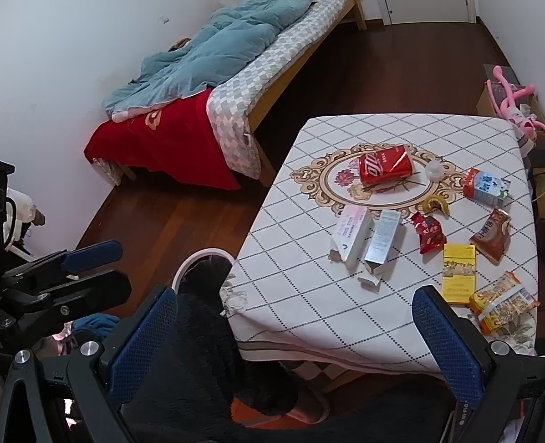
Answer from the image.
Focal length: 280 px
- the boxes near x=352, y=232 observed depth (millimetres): 453
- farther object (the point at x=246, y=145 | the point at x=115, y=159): point at x=115, y=159
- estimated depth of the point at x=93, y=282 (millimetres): 118
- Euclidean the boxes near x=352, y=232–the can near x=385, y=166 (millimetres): 146
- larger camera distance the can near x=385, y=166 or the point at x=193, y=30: point at x=193, y=30
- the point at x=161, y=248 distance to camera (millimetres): 1388
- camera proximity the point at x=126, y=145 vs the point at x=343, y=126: point at x=343, y=126
